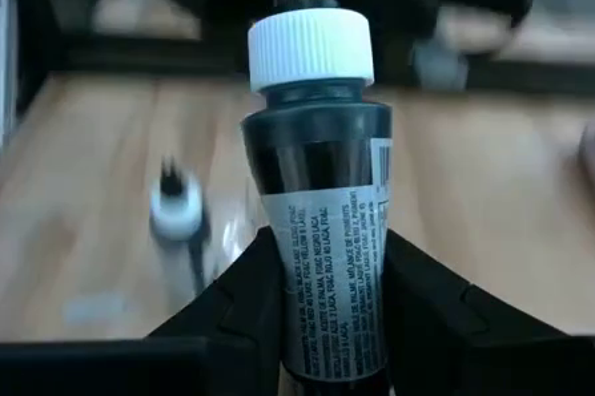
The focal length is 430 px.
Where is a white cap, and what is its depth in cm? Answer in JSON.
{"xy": [308, 43], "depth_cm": 8.5}
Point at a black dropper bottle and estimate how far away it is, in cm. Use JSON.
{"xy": [317, 136], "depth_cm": 8.2}
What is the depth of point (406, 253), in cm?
8.8
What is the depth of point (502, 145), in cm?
42.4
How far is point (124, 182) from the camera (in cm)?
36.2
